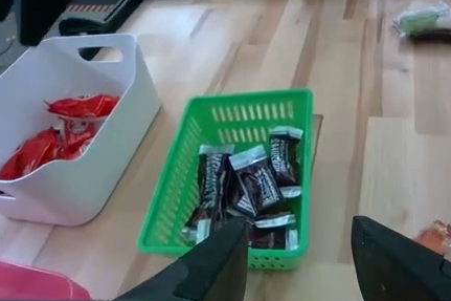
For someone looking through this camera's viewfinder, is the small crinkly orange-wrapped candy at <437, 237> on their left or right?
right
To extend this photo's scene beyond the small crinkly orange-wrapped candy at <437, 237>, continuing away from the gripper, should I add canvas on the right or left edge?
right
